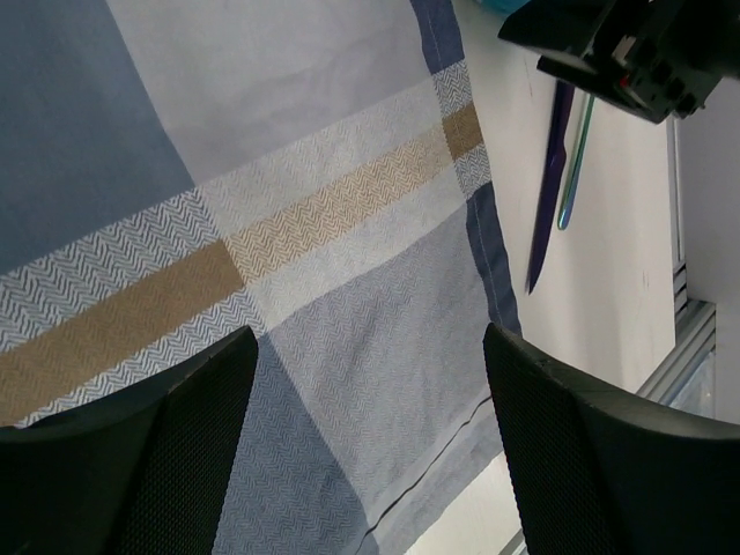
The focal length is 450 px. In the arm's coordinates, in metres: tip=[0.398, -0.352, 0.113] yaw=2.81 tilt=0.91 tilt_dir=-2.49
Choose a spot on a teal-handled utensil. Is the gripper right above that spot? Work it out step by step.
Teal-handled utensil: at (569, 197)
Where the gripper would land: (263, 289)
Error right in the image: about 0.270 m
Error up in the image: about 0.045 m
Image right, in the arm's axes = (cos(yaw), sin(yaw)) = (cos(2.81), sin(2.81)) = (-0.946, 0.326)
Image up, in the arm's axes = (-sin(yaw), cos(yaw)) = (-0.326, -0.946)
Move = error right * image right + error up * image up = 0.270 * (-0.946, 0.326) + 0.045 * (-0.326, -0.946) = (-0.270, 0.045) m
Goal = tip + move = (0.398, -0.352) + (-0.270, 0.045) = (0.128, -0.307) m
Length of the move = sqrt((-0.270)^2 + 0.045^2) = 0.274 m
Lined up (within 0.02 m)? 0.274 >= 0.02, so no
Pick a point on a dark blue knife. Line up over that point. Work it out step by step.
Dark blue knife: at (556, 158)
Where the gripper would land: (263, 289)
Error right in the image: about 0.246 m
Error up in the image: about 0.074 m
Image right, in the arm's axes = (cos(yaw), sin(yaw)) = (cos(2.81), sin(2.81)) = (-0.946, 0.326)
Image up, in the arm's axes = (-sin(yaw), cos(yaw)) = (-0.326, -0.946)
Move = error right * image right + error up * image up = 0.246 * (-0.946, 0.326) + 0.074 * (-0.326, -0.946) = (-0.257, 0.010) m
Goal = tip + move = (0.398, -0.352) + (-0.257, 0.010) = (0.141, -0.342) m
Length of the move = sqrt((-0.257)^2 + 0.010^2) = 0.257 m
Lined up before moving (within 0.02 m)? 0.257 >= 0.02, so no
